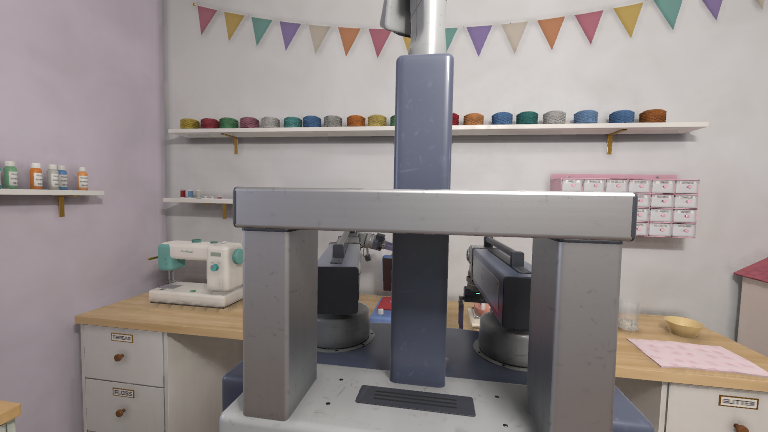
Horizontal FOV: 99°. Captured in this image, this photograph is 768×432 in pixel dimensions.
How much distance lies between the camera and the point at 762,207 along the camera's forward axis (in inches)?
55.23

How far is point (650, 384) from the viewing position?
1.057 m

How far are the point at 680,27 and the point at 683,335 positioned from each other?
4.168 feet

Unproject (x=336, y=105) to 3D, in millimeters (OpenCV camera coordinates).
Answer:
(-240, -559, 1679)

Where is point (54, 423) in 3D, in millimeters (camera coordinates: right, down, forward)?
(-1343, 846, 1353)

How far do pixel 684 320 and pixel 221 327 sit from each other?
1784mm

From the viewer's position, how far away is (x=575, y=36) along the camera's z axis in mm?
1483

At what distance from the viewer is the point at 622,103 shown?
1.467m

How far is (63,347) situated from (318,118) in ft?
4.764

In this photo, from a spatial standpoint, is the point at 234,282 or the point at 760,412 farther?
the point at 234,282

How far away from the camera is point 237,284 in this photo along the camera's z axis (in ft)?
5.013

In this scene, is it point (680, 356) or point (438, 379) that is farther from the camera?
point (680, 356)

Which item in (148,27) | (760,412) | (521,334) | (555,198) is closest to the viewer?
(555,198)

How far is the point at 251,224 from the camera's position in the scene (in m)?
0.384

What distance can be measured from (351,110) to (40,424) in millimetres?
1833

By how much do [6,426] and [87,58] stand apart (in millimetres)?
1405

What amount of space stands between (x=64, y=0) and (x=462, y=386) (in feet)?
6.534

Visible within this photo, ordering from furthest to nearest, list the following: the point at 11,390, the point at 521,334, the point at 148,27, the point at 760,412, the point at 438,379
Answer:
the point at 148,27 > the point at 11,390 > the point at 760,412 > the point at 521,334 > the point at 438,379

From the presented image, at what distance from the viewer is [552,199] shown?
0.329 m

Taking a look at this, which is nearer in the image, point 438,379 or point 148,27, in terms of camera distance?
point 438,379

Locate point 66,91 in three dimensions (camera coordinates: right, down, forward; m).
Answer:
(-1.300, -0.510, 1.359)

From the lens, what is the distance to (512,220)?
13.24 inches

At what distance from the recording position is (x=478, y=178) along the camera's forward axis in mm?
1585
